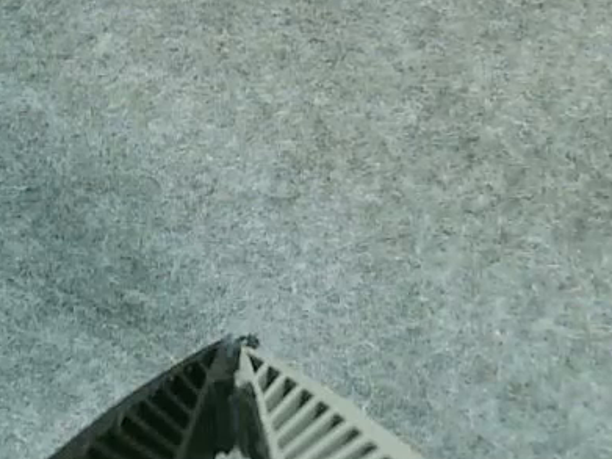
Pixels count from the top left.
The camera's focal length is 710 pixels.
Q: In this image, which is closer: pixel (224, 237) or pixel (410, 60)? Reply in plain English.
A: Comparing pixel (224, 237) and pixel (410, 60), the smaller distance from the camera belongs to pixel (224, 237).
Q: Is pixel (576, 329) nearer than 100 millimeters to the camera or not?
A: No.
Q: Camera distance of pixel (595, 265) (mm)? Reply in plain English.
A: Along the camera's viewing axis, pixel (595, 265) is 220 millimeters out.
Q: Guess how far pixel (551, 339) is from the lens. Use mm. Reply in plain English.
A: Along the camera's viewing axis, pixel (551, 339) is 209 millimeters out.
Q: How far away does pixel (409, 213) sit from the point where this was shot (mm)? Reply in plain English.
A: Looking through the camera, pixel (409, 213) is about 219 millimeters away.
Q: Depth reading at pixel (451, 346) (mm)? Reply in plain English.
A: The camera is separated from pixel (451, 346) by 204 millimeters.
